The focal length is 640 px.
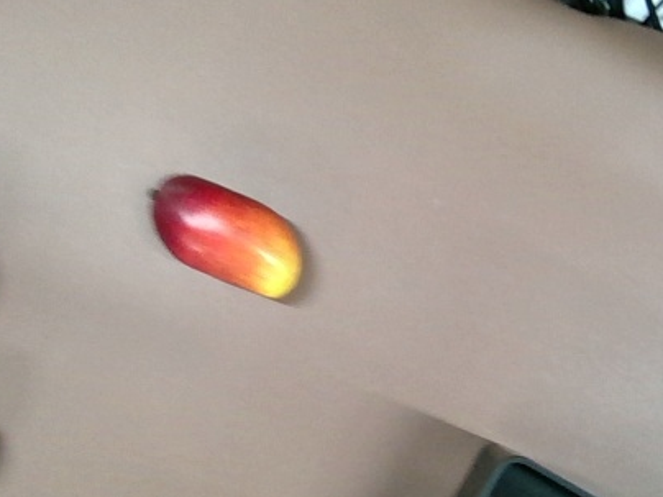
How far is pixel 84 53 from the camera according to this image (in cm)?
53.1

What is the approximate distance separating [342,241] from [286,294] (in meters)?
0.059

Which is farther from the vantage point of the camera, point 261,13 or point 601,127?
point 261,13

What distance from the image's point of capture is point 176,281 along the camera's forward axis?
1.653 ft

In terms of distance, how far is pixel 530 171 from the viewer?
1.596 ft

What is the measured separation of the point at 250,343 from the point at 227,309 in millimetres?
32

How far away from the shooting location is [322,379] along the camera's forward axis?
48.4cm

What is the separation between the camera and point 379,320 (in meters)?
0.485

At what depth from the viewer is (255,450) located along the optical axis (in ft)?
1.586

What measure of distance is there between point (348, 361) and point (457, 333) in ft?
0.280

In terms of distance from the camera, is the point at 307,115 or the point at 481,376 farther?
the point at 307,115

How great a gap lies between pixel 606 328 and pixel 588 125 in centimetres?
15.5

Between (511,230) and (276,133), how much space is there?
196 millimetres

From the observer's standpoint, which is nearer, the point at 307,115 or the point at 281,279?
the point at 281,279

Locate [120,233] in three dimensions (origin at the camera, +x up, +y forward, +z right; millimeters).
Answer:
(11, 513, -167)

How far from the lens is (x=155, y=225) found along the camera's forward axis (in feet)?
1.539

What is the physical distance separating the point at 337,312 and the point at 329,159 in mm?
119

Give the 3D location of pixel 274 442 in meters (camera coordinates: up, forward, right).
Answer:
(-0.150, 0.483, -0.044)

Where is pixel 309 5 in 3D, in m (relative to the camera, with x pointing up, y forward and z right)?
(0.190, 0.518, -0.017)

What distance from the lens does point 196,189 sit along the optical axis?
18.04 inches

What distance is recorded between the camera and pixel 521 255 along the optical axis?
18.90 inches
